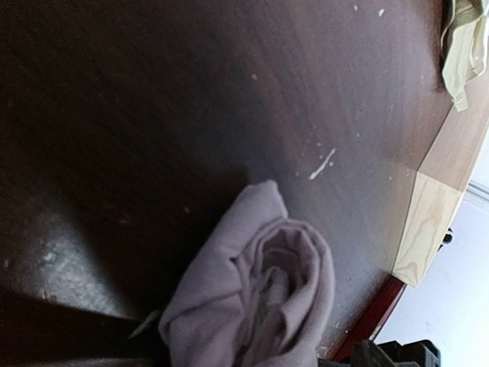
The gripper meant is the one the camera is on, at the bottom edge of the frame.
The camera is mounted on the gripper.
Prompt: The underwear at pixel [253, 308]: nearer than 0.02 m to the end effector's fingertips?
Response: no

